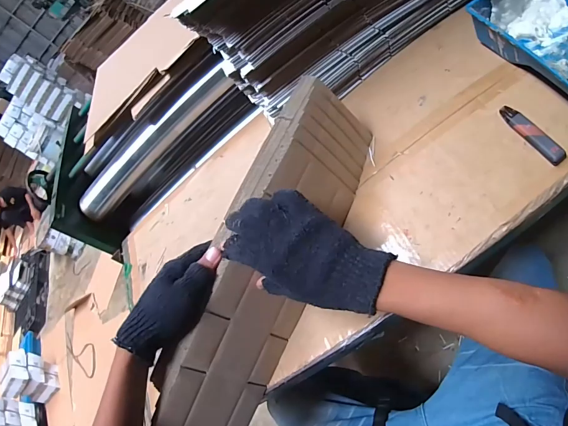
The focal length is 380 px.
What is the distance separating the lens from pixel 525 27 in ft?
1.527

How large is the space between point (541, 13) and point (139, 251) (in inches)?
35.42

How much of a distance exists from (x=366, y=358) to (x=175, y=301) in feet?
3.243

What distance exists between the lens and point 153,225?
80.5cm

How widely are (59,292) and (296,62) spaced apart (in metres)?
3.092

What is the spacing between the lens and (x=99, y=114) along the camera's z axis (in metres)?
0.776

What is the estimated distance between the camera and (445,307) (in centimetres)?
30.8

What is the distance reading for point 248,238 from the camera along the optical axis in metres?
0.388

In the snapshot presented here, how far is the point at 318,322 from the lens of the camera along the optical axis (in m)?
0.479

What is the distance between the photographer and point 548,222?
1068 millimetres

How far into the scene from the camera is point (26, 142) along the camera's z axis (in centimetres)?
316.7

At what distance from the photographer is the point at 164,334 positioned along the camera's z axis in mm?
383

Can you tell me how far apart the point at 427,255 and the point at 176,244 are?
47.8 centimetres

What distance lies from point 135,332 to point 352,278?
232mm

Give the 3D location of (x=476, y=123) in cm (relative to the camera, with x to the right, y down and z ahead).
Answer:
(25.8, -12.7, 46.5)

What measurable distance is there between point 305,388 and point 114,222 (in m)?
0.610

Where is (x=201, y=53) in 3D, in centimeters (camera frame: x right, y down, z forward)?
(-15.9, -30.4, 67.1)

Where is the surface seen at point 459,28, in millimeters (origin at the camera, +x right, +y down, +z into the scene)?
(292, -326, 555)
